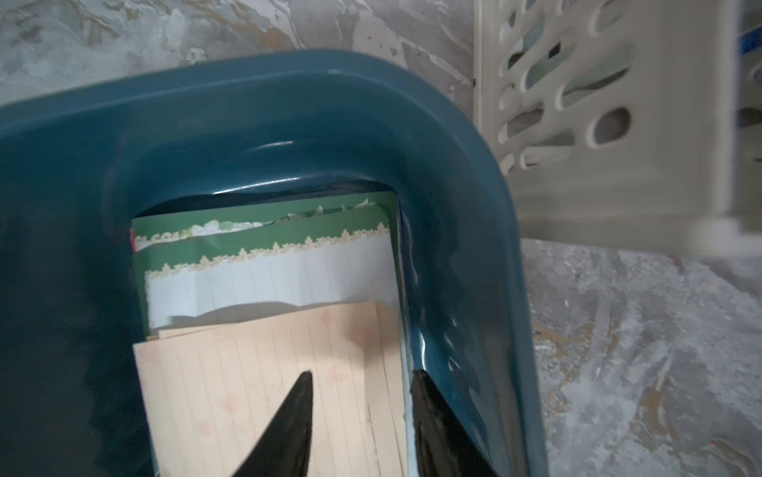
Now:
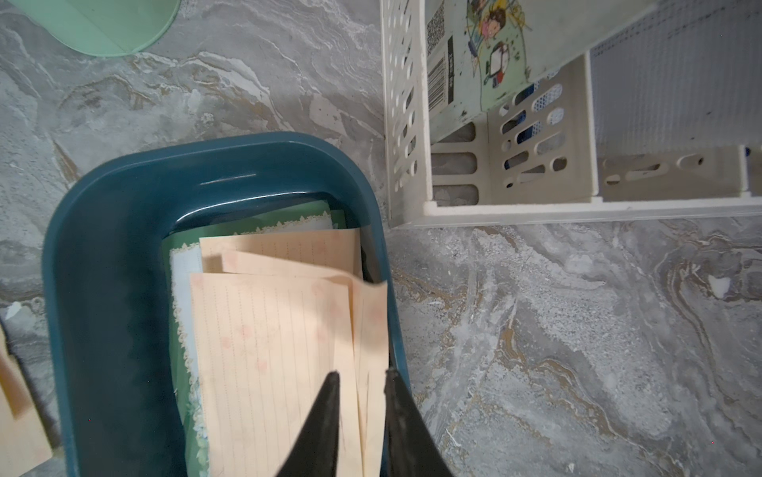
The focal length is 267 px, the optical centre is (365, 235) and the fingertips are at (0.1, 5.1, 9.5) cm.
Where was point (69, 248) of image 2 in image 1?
out of view
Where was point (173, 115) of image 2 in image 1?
[145, 53]
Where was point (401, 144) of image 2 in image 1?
[532, 87]
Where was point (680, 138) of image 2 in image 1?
out of view
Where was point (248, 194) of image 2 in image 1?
[256, 177]
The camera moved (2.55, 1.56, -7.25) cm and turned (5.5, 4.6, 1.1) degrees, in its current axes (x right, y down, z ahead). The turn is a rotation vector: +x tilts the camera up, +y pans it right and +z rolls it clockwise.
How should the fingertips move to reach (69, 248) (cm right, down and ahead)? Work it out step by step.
Match in image 1: out of view, so can't triangulate
Depth by eye ≈ 13.4 cm
Right of the camera = (x - centre x) * depth / focal length = (69 - 365) * 13.4 / 267 = -14.9 cm
Down from the camera = (y - centre y) * depth / focal length = (248 - 235) * 13.4 / 267 = 0.7 cm
Offset = (right, down, depth) - fingertips = (-14.9, 0.7, 13.4) - (0.1, 5.1, 9.5) = (-15.0, -4.4, 3.9) cm
If I closed now, would that point be between the fingertips? no
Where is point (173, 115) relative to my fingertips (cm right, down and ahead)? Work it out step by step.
Match in image 1: (145, 53)
Lens distortion: small
Without the rotation = (145, 53) rotated by (-5.5, -4.6, -1.1) degrees = (118, 81)
Shift in x = 118 - 173 = -55 px
Pixels from centre = 118 - 365 = -247 px
Depth = (focal length * move right - pixels from centre * move ahead) / shift = (267 * 2.55 - (-247) * (-7.25)) / (-55) = (680.85 - 1790.75) / (-55) = -1109.9 / (-55) = 20.2 cm
Right of the camera ≈ -14.6 cm
Down from the camera ≈ -8.4 cm
Offset = (right, down, depth) - fingertips = (-14.6, -8.4, 20.2) - (0.1, 5.1, 9.5) = (-14.7, -13.5, 10.7) cm
If I closed now, would that point be between the fingertips? no
